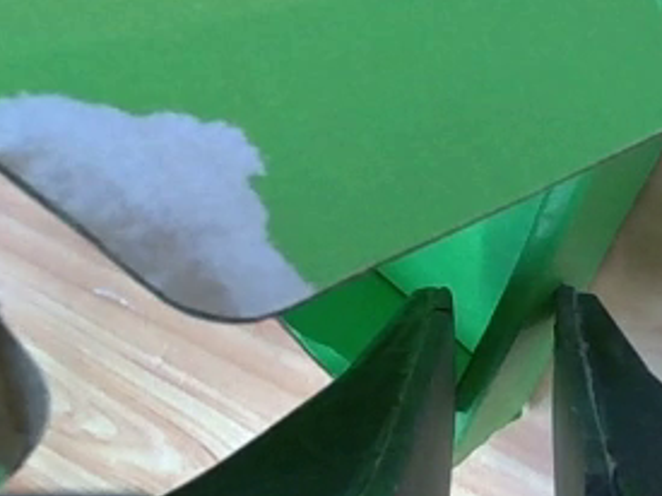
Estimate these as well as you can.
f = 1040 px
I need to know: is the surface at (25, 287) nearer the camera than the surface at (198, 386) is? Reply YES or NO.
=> NO
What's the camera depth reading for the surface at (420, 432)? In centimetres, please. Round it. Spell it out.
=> Ten centimetres
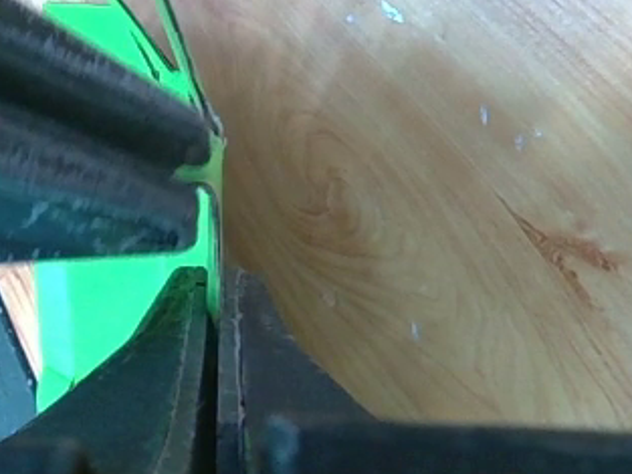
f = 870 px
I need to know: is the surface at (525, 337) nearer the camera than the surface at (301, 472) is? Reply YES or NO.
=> NO
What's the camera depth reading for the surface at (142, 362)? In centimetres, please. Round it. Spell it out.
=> Ten centimetres
